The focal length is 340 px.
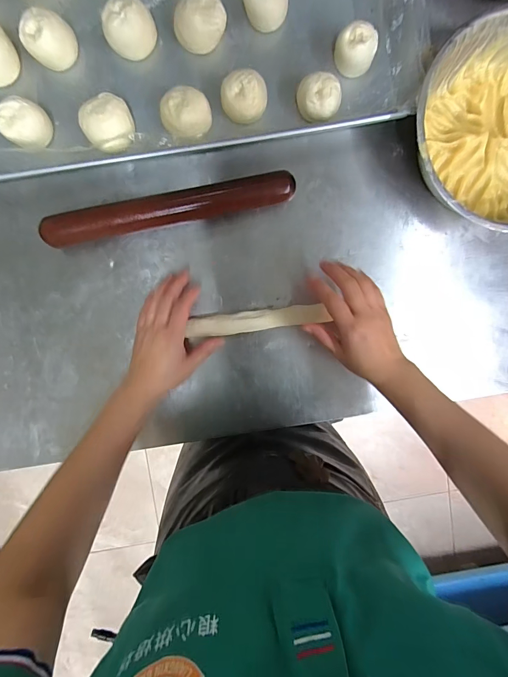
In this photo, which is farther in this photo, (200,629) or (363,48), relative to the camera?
(363,48)

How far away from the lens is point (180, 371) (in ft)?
1.420

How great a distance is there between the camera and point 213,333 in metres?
0.470

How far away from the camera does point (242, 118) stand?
43.8 centimetres

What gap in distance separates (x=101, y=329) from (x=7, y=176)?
8.33 inches

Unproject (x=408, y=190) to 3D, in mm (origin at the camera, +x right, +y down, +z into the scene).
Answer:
(220, -210, 488)

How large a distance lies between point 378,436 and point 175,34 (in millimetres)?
1438

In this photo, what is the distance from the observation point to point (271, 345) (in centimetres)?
49.0

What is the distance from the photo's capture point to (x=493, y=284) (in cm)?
51.3

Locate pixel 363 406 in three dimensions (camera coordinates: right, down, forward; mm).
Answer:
(163, 101, 511)

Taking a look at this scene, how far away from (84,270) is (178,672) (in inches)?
17.21

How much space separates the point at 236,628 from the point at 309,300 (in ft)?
1.221

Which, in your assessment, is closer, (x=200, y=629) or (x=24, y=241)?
(x=200, y=629)

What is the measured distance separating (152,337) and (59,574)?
24.6 centimetres

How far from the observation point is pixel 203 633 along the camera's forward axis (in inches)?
7.20

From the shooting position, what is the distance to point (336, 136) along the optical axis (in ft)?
1.537

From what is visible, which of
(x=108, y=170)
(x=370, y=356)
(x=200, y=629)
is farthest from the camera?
(x=108, y=170)

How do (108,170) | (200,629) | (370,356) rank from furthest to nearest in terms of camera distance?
(108,170) → (370,356) → (200,629)

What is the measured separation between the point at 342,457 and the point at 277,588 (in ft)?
1.433

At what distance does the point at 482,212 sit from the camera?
0.466 meters

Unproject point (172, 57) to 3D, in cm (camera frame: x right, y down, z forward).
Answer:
(-10.8, -37.2, 45.4)

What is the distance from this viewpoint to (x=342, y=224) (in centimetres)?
47.9

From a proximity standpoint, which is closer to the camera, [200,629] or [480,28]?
[200,629]
